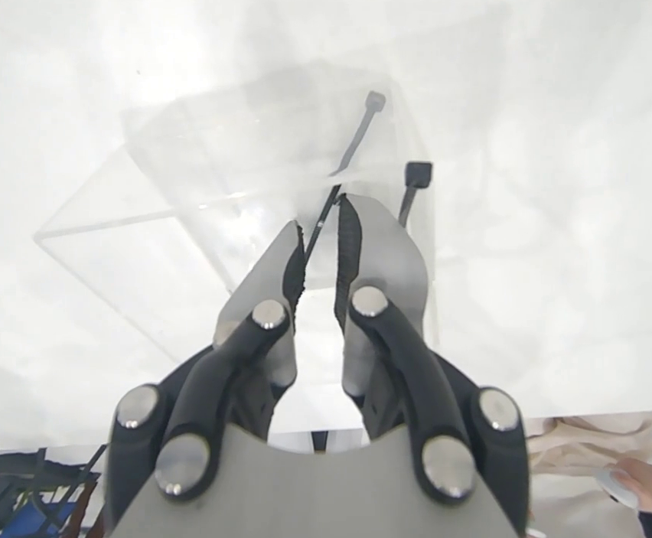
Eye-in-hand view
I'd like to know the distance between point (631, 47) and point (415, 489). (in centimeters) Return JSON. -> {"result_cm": 11.6}
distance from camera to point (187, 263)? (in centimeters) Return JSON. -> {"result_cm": 15.2}
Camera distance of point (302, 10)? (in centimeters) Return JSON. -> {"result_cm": 7.7}
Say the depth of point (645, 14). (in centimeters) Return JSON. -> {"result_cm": 7.6}
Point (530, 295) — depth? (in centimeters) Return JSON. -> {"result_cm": 16.5}
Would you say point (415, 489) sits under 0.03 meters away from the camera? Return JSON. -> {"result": false}
